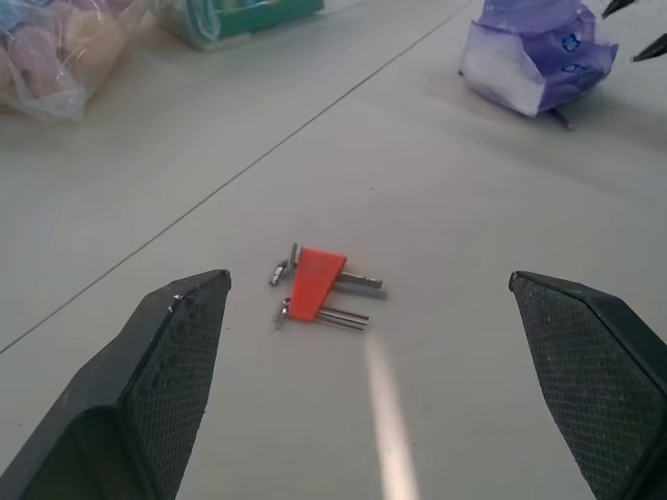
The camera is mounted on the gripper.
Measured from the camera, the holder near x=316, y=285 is 10 in away.
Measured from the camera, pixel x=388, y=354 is 9 in away.
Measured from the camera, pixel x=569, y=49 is 15 in away.
